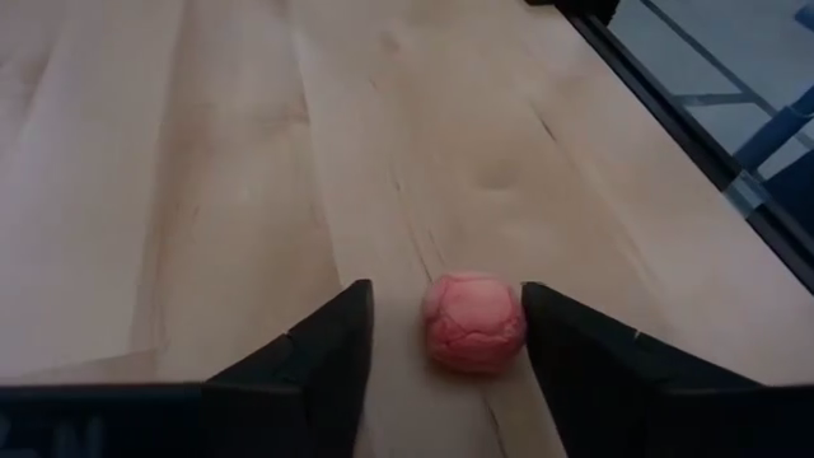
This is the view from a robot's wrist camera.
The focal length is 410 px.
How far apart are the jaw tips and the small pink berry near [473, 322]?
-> 1.2 centimetres
